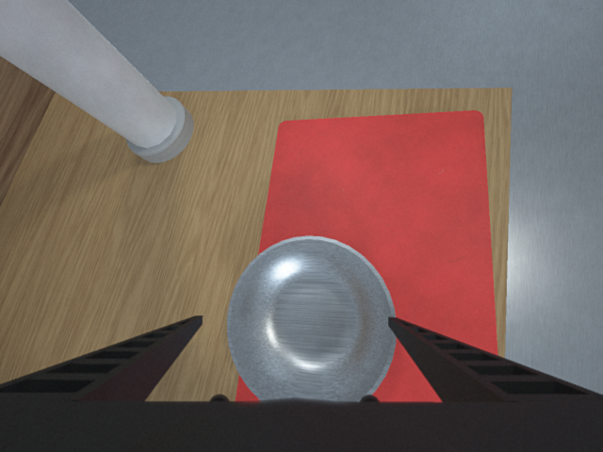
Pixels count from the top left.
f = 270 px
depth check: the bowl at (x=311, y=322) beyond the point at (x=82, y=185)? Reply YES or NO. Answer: NO
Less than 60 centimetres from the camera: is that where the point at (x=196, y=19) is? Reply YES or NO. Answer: NO
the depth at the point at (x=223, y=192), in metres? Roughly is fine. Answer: Roughly 0.32 metres.
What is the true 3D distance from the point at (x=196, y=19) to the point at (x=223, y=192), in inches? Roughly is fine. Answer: That's roughly 65 inches.
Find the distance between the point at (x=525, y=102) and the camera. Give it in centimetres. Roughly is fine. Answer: Approximately 92 centimetres.
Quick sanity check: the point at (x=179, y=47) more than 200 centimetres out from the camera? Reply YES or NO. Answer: NO
